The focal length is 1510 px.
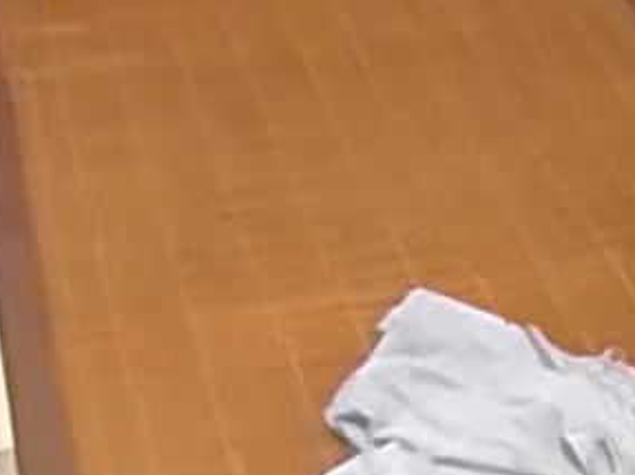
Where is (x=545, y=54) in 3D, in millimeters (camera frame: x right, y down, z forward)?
(263, -212, 1720)

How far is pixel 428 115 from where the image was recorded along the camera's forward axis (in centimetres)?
164.7

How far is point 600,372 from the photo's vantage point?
4.037 feet

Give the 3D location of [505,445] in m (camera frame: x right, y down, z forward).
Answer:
(0.143, 0.158, 1.139)

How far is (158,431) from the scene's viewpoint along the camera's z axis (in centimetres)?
120.8

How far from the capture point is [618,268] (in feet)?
4.54

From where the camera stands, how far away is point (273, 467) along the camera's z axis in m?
1.21

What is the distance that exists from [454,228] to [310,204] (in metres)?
0.15

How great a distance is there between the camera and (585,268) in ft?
4.58

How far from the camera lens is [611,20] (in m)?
1.75

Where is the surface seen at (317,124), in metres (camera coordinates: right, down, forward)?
(0.002, -0.121, 1.624)

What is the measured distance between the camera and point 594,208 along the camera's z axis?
1.47 metres

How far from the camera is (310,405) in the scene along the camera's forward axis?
1.27 meters

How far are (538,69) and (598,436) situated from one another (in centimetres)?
66.8
